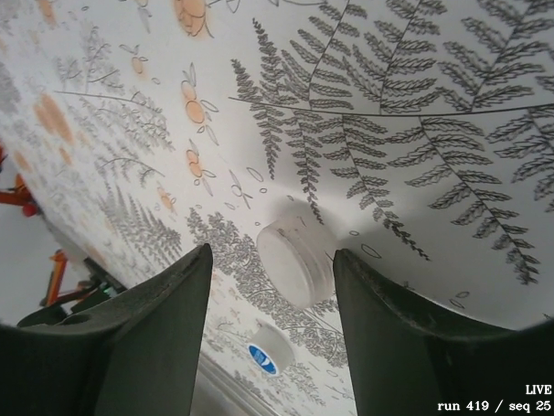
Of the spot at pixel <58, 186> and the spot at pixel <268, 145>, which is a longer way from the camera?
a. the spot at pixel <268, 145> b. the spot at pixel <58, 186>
b
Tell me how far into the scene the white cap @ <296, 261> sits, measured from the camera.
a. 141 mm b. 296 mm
a
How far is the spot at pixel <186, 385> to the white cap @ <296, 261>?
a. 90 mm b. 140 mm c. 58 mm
c
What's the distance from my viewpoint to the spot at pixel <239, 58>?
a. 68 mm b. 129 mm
b
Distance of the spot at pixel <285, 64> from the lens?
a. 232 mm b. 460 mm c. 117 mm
c
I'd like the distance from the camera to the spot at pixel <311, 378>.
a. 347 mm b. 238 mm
b
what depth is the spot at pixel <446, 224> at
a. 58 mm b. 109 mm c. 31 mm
b
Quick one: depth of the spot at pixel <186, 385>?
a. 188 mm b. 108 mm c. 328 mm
b
